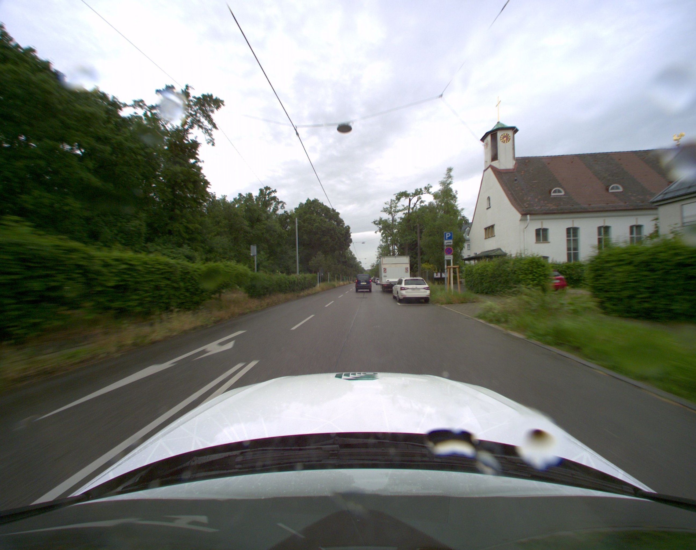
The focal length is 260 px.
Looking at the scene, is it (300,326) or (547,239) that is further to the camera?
(547,239)

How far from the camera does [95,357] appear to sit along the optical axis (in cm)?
534

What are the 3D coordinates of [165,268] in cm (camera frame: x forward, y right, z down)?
(758, -545, -14)

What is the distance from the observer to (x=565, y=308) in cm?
749

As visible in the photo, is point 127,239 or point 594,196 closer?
point 127,239

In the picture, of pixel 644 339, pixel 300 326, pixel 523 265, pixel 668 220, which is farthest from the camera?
pixel 668 220

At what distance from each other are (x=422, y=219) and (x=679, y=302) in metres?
27.5

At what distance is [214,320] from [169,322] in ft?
6.09

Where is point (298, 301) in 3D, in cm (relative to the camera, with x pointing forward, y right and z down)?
(1796, -371, 189)

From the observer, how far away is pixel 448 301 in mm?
13347

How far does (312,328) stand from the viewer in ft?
25.4

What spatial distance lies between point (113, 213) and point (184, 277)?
12.5 metres

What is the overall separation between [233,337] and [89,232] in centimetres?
1408

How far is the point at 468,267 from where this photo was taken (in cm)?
2022

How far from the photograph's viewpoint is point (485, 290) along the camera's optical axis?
57.3 feet

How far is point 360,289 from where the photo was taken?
26218 mm

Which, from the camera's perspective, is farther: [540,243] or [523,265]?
[540,243]

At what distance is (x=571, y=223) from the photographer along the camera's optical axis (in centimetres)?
2321

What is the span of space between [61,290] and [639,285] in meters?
14.1

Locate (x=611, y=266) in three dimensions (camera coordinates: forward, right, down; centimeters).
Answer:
(822, 816, -21)

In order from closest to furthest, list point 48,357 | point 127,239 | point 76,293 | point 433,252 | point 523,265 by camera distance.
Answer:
point 48,357
point 76,293
point 523,265
point 127,239
point 433,252

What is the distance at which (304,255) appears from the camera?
68840 millimetres

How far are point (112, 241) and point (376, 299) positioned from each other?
1518cm
